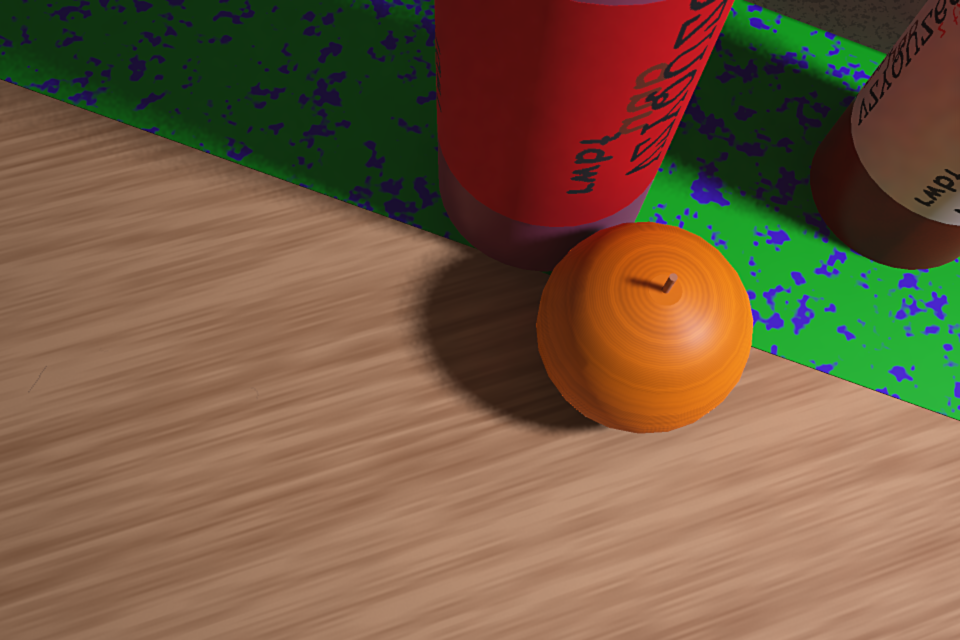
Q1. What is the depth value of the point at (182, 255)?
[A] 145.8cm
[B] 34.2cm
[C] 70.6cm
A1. [B]

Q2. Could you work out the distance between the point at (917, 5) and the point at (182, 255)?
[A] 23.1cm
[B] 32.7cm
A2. [B]

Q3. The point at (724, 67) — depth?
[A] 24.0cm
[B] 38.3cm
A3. [B]

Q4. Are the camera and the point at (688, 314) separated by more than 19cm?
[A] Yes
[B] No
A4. [A]

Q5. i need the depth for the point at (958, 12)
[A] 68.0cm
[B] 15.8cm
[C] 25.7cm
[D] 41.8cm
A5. [C]

